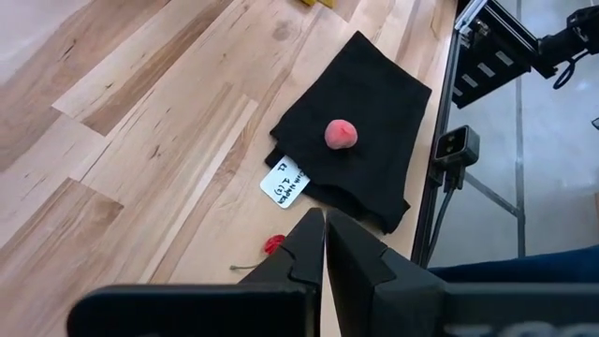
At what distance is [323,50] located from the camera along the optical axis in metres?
0.391

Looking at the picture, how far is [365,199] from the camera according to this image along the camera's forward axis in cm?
30.0

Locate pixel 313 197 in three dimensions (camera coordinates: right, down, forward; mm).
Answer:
(12, 27, 309)

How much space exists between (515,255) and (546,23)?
2.554 m

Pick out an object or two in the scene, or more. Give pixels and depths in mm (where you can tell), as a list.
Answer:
- white tag (284, 181): 299 mm
- pink peach (341, 134): 317 mm
- stem (241, 267)

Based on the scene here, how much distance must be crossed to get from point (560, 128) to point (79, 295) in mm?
3572

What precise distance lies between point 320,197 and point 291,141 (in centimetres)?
6.4

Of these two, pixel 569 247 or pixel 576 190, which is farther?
pixel 576 190

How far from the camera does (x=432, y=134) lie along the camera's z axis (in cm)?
43.2

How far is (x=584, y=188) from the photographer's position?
2523 millimetres

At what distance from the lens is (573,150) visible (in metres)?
2.683

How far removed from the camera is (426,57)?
496mm

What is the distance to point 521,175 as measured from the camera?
7.107 ft

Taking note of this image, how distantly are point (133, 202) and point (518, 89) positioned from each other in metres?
3.203

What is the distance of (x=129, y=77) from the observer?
26.8cm

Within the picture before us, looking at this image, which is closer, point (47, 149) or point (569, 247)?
point (47, 149)

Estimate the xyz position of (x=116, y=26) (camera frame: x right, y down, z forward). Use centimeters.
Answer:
(-17.1, -13.4, 27.8)
